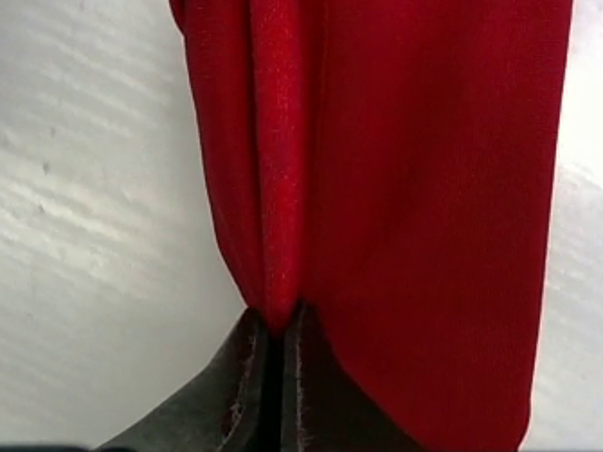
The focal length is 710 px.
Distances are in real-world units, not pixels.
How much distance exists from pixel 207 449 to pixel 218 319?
91mm

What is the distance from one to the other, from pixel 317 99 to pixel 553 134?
5.5 centimetres

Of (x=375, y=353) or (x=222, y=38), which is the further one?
(x=375, y=353)

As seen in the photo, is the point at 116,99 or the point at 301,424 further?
the point at 116,99

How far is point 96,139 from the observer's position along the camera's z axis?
157 mm

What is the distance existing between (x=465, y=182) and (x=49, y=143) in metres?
0.09

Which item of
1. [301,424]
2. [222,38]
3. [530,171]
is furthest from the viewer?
[530,171]

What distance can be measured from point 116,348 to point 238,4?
0.280 ft

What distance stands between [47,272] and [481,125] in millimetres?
102

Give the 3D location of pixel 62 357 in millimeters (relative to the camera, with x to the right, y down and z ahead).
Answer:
(-57, 31, 168)

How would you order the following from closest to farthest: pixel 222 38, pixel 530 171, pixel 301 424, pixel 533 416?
pixel 301 424
pixel 222 38
pixel 530 171
pixel 533 416

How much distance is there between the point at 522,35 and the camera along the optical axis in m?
0.15

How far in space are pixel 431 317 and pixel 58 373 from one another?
89 mm

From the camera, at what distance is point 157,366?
0.558ft

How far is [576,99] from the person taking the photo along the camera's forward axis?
161mm

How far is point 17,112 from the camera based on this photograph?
0.510 feet

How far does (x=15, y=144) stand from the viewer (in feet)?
0.52

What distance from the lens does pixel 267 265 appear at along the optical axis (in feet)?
0.43

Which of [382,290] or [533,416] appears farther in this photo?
[533,416]

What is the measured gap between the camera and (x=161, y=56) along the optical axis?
0.506ft

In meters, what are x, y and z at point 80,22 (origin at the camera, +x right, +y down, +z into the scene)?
(-0.047, -0.043, 0.152)

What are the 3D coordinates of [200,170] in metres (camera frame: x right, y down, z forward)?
(-0.023, -0.012, 0.160)

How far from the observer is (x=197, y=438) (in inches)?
3.18
